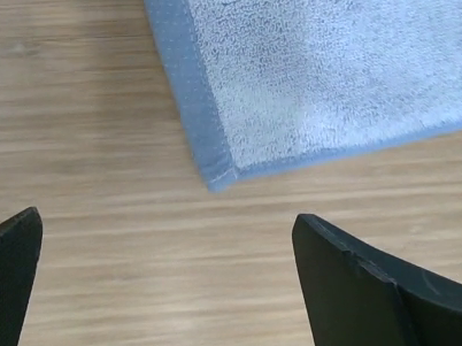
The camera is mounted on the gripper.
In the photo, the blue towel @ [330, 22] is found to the right of the gripper.
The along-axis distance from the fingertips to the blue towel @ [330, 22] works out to 7.7 cm.
